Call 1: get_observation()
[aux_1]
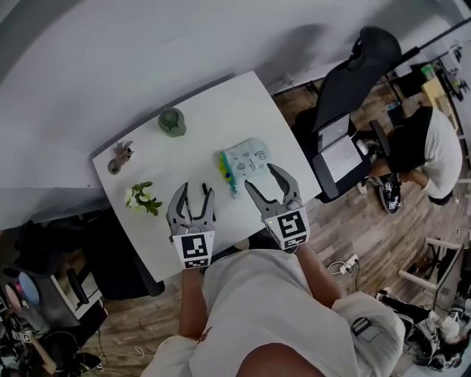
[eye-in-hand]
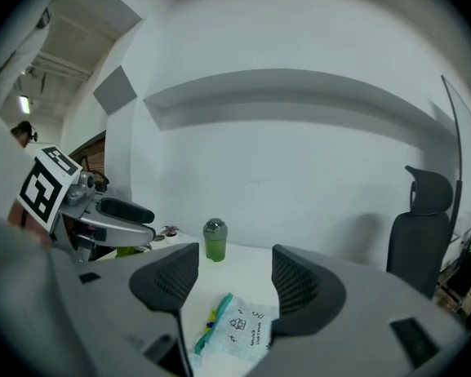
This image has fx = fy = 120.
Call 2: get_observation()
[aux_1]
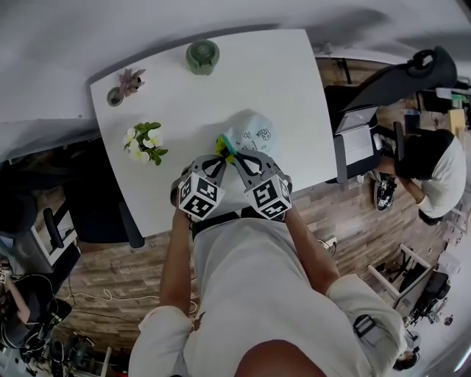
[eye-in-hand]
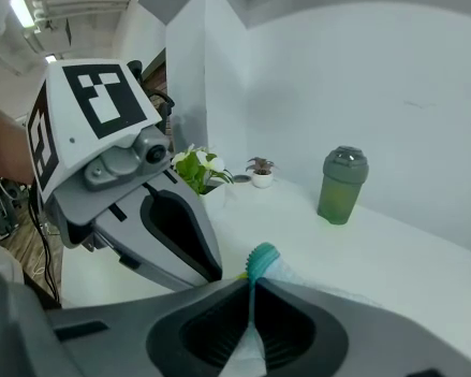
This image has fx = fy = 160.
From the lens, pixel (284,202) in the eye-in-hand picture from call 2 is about 39cm away.
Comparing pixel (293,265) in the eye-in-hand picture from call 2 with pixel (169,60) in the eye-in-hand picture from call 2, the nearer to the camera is pixel (293,265) in the eye-in-hand picture from call 2.
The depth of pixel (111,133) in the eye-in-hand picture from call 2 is 9cm.
